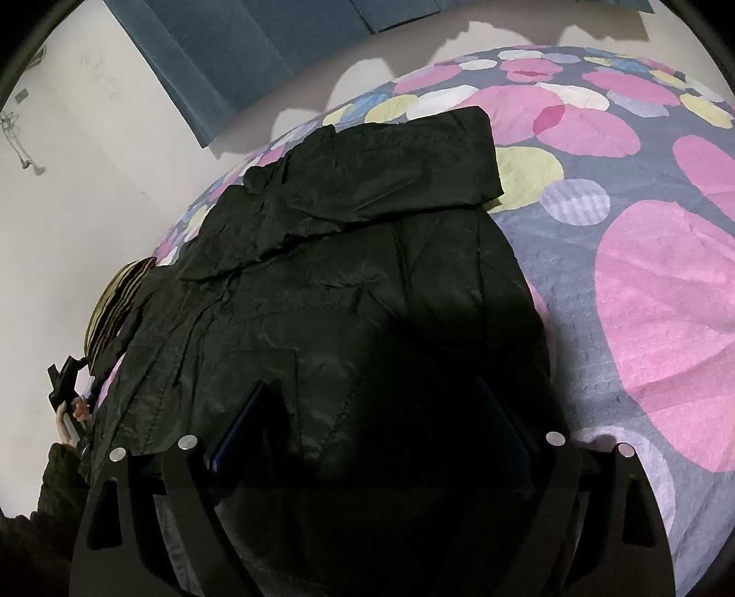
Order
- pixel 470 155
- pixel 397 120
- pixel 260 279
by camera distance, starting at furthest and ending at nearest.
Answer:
1. pixel 397 120
2. pixel 260 279
3. pixel 470 155

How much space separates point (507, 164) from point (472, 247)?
11.6 centimetres

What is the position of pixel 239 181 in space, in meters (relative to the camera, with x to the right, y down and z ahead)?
(-0.325, -0.311, 0.586)

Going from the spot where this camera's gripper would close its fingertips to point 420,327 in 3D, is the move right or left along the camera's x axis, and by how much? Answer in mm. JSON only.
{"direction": "right", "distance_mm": 20}

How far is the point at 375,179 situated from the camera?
0.194 meters

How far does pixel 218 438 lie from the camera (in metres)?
0.071

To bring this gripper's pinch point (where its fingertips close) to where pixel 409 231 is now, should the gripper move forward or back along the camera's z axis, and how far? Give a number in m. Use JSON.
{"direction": "forward", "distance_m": 0.027}

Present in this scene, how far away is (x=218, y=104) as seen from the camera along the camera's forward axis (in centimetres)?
56.1

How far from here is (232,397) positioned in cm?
12.6

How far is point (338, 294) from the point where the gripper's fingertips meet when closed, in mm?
49

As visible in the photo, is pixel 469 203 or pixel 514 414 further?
pixel 469 203

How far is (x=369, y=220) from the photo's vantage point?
6.92 inches

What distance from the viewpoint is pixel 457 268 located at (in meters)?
0.129

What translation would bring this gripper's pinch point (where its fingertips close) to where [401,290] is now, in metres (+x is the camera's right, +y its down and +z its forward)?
(0.013, -0.045, 0.004)

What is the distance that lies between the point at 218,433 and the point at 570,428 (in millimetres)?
123

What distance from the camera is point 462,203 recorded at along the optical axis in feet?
0.486

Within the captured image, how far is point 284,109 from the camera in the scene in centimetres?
68.6

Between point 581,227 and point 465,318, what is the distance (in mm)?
94

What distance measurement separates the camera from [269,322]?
147 millimetres

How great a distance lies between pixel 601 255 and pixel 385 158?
17.8cm

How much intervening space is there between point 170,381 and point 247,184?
359 mm

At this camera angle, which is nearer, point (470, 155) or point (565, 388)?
point (565, 388)

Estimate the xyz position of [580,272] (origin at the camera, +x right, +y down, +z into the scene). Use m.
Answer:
(0.103, -0.018, 0.110)

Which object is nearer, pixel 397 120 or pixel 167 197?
pixel 397 120

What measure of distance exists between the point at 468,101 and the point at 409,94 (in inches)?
6.12

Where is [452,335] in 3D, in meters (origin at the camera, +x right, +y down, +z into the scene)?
(0.034, 0.011, 0.115)

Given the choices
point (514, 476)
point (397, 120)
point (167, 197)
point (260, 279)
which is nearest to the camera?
point (514, 476)
